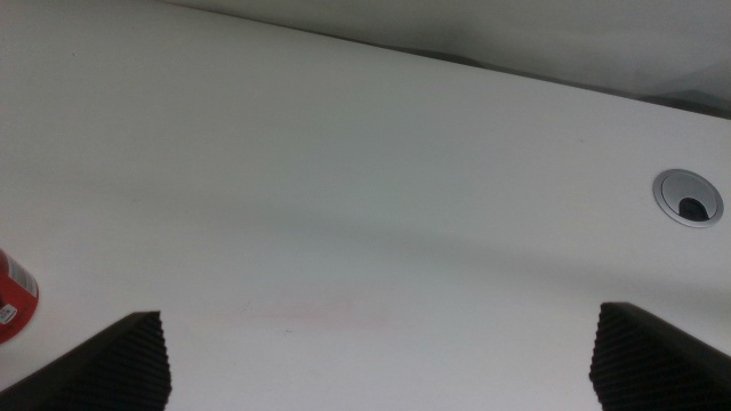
Input: Check the distance from my fingertips to the round grey grommet near (x=689, y=200).
Output: Right now, the round grey grommet near (x=689, y=200) is 39.6 centimeters from the gripper tips.
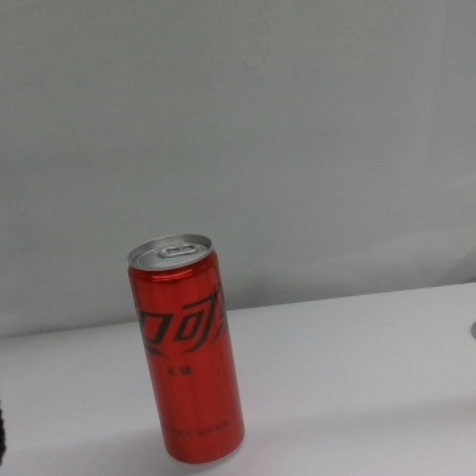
Input: Check the distance from my fingertips to the red soda can near (x=172, y=271).
Output: Right now, the red soda can near (x=172, y=271) is 23.0 centimeters from the gripper tips.
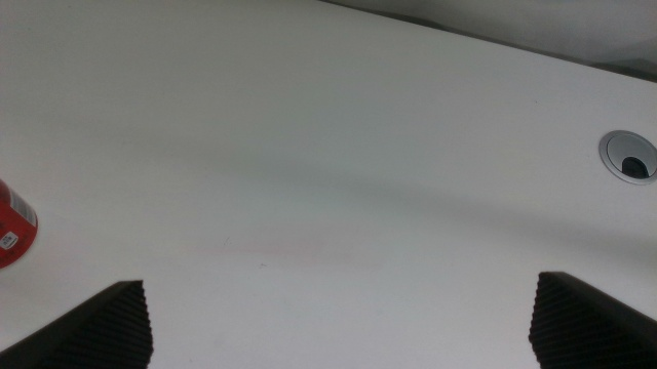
Input: Check the distance from my fingertips to the can near (x=18, y=223).
Output: Right now, the can near (x=18, y=223) is 29.5 centimeters from the gripper tips.
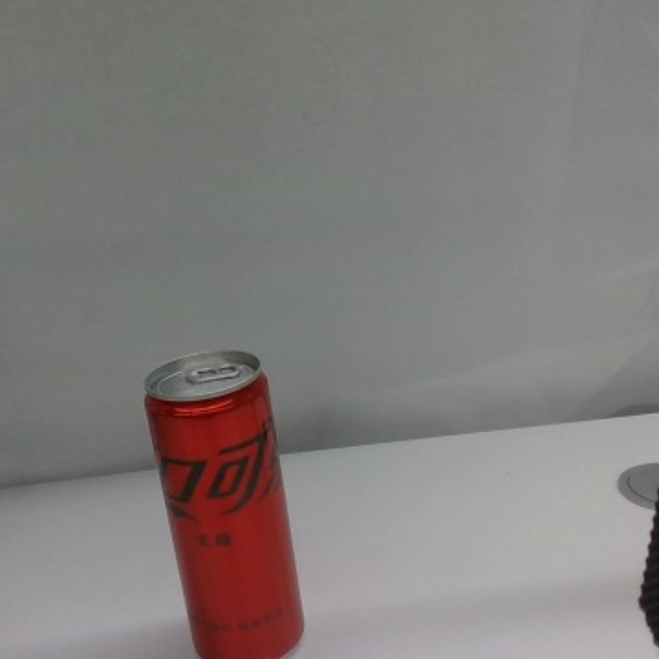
Input: Check the distance from my fingertips to the red soda can near (x=207, y=401).
Output: Right now, the red soda can near (x=207, y=401) is 23.1 centimeters from the gripper tips.
